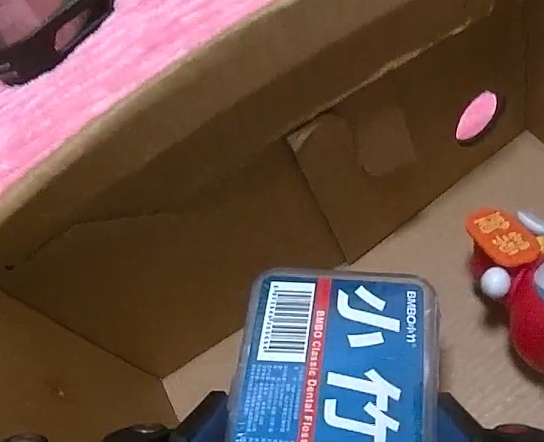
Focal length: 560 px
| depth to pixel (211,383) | 23 cm |
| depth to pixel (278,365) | 14 cm |
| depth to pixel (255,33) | 14 cm |
